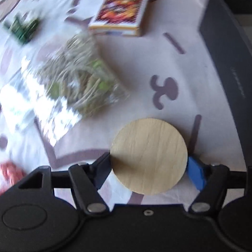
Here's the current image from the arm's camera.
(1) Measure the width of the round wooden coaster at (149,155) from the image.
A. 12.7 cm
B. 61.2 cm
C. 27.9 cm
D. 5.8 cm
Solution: D. 5.8 cm
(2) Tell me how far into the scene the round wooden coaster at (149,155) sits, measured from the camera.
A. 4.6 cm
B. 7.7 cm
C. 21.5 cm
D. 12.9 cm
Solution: D. 12.9 cm
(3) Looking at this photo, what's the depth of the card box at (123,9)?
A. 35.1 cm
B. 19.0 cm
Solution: B. 19.0 cm
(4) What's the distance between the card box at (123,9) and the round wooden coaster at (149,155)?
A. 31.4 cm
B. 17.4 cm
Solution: B. 17.4 cm
